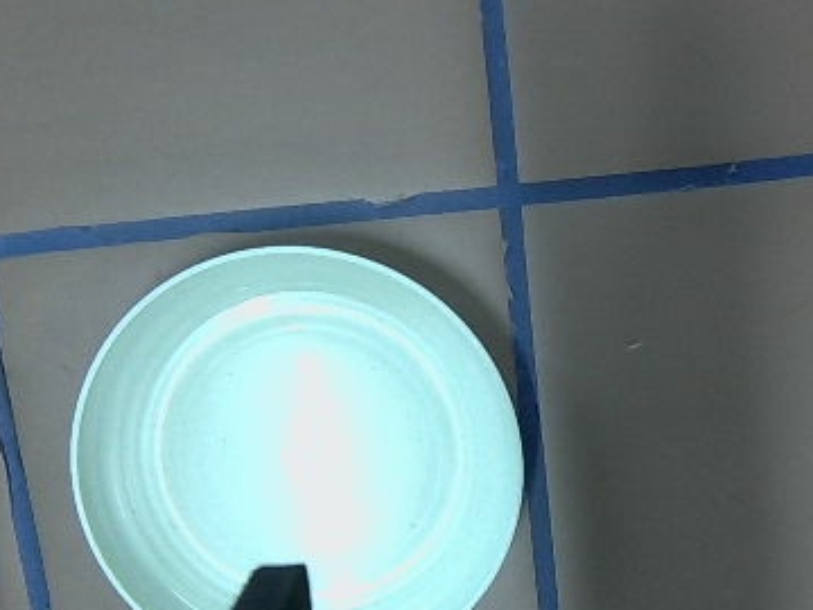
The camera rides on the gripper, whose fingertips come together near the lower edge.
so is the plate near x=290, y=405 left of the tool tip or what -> Yes.
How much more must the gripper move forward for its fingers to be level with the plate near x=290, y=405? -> Roughly 30.7 cm.
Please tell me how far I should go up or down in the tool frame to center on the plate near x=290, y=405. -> Down 5.9 cm.
